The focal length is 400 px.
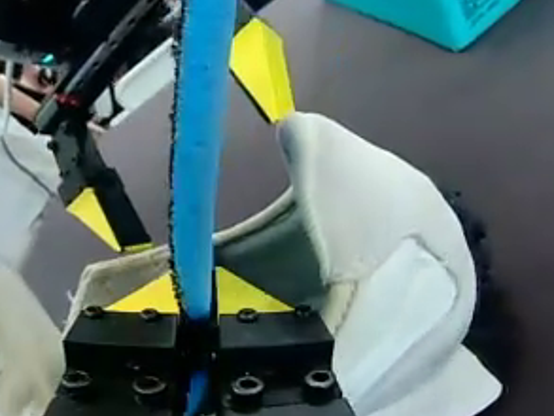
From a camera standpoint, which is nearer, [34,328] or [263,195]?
[34,328]

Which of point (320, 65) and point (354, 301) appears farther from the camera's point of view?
point (320, 65)

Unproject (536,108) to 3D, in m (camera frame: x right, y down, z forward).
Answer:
(0.158, -0.048, 0.197)

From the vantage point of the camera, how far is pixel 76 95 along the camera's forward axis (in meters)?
0.18

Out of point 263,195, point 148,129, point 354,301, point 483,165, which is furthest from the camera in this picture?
point 148,129

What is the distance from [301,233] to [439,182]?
0.11m

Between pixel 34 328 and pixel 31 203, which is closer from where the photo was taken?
pixel 34 328

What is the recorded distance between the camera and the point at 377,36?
1.223ft

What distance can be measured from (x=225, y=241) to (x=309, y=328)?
7.0 cm

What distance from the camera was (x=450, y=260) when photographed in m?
0.10

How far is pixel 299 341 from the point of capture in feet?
0.26

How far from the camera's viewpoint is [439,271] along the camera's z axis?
0.336ft

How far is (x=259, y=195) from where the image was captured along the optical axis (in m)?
0.32

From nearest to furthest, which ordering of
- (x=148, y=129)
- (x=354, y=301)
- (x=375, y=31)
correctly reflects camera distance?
(x=354, y=301) → (x=375, y=31) → (x=148, y=129)

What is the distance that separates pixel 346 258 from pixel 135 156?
0.56 m

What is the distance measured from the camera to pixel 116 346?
0.07 metres

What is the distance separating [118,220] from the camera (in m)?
0.17

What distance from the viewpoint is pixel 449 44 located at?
277 mm

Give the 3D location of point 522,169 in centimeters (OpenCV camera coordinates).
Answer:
(13.3, -1.3, 18.4)

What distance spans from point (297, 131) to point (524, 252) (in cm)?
13.1

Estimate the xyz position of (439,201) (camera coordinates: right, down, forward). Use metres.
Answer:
(0.046, 0.000, 0.106)

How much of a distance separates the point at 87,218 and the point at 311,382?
14.0cm
